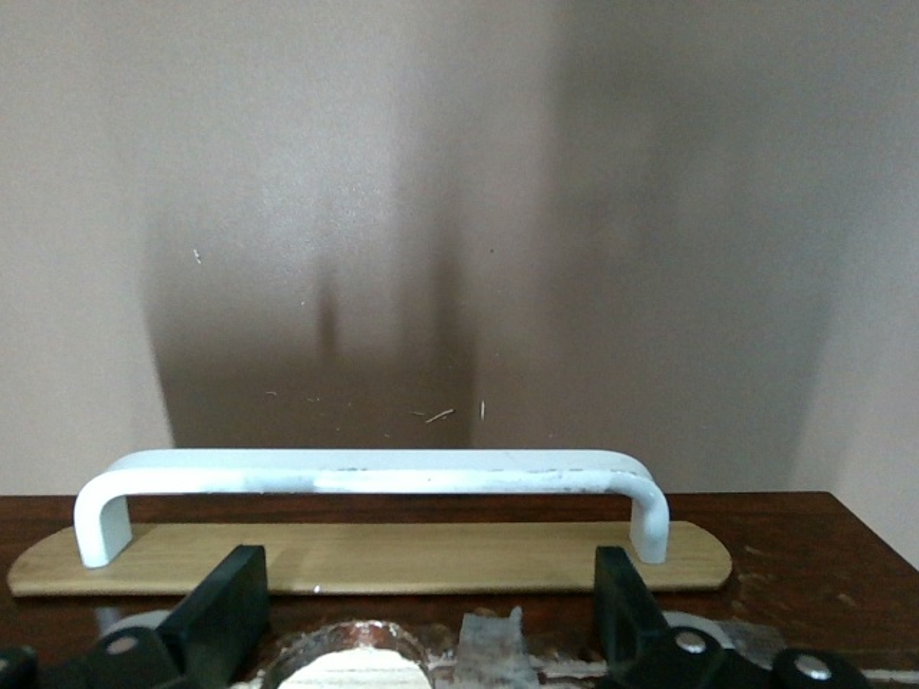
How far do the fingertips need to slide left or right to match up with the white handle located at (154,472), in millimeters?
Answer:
Left: 73 millimeters
